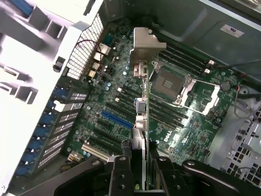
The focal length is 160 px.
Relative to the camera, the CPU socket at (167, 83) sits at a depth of 341 mm.
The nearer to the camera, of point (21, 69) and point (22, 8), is point (22, 8).
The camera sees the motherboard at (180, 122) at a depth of 340 mm.
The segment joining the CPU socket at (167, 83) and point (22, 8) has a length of 316 mm.
